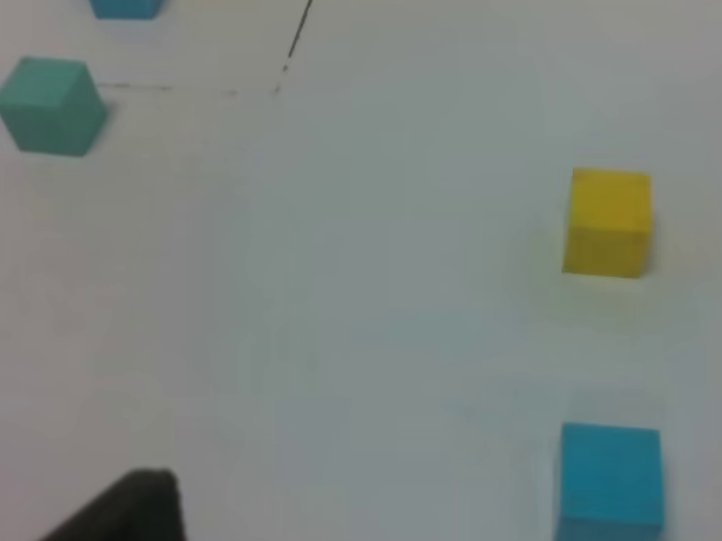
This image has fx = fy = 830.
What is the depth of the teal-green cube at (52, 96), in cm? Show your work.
Physical size ≈ 5.3 cm
Edge pixels: (48, 152), (56, 60)
Apparent size = √((56 - 48)² + (152 - 60)²) = 92 px
Distance = focal length · physical size / apparent size = 830 · 5.3 / 92 = 47.8 cm
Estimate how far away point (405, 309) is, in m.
0.419
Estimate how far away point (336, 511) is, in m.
0.352
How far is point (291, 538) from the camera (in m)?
0.345
